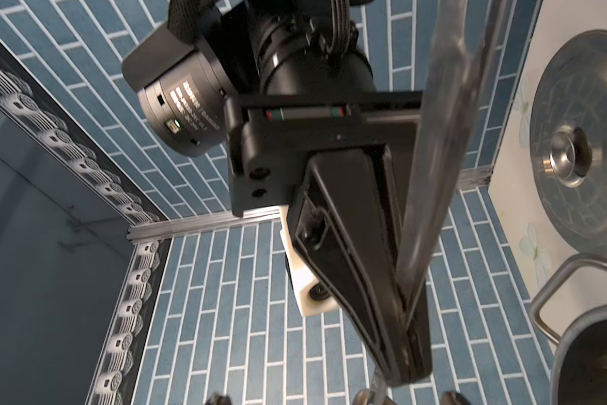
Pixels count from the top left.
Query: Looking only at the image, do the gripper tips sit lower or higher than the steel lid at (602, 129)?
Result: lower
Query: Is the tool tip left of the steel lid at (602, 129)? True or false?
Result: true
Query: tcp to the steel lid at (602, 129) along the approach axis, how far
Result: about 322 millimeters
